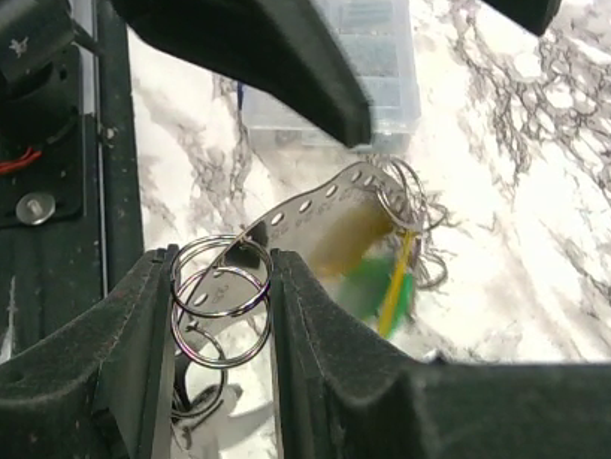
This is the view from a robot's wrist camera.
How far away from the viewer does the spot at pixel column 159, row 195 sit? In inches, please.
Depth: 17.7 inches.

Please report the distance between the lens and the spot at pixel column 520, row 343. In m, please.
Maybe 0.392 meters.

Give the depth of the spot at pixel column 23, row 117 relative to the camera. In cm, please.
Roughly 42.8 centimeters from the viewpoint.

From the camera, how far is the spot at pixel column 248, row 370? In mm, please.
378 millimeters or so.

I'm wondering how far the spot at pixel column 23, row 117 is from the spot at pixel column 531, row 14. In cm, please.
39.4 centimeters

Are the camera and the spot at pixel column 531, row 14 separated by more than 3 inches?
Yep.

